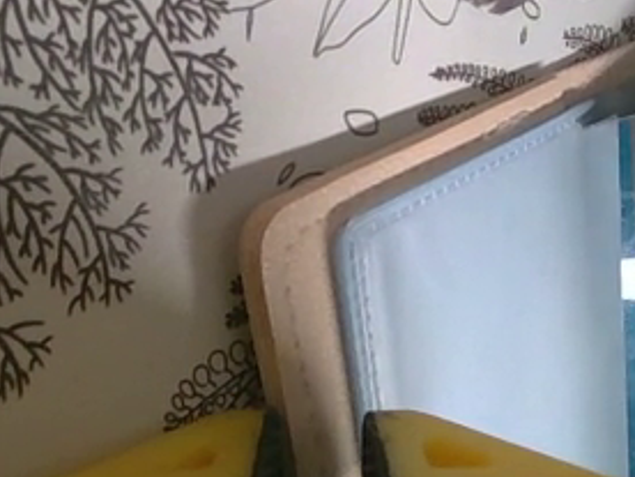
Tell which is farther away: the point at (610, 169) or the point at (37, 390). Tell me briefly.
The point at (610, 169).
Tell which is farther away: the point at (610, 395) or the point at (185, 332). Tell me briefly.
The point at (610, 395).
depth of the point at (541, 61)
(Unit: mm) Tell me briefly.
Its depth is about 124 mm.
